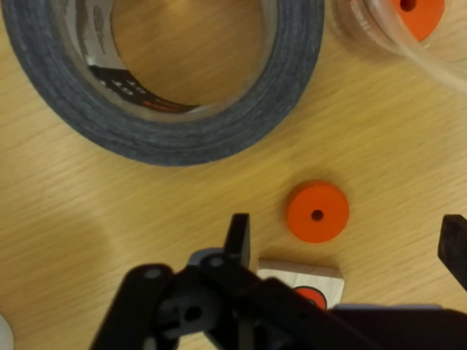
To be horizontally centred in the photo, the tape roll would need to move right.
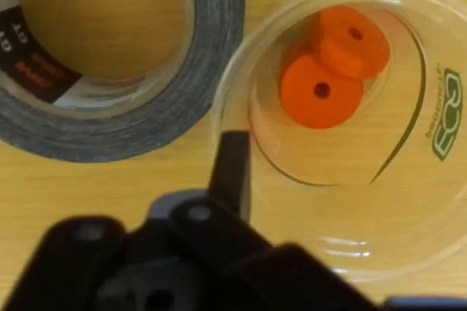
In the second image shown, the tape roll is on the left.
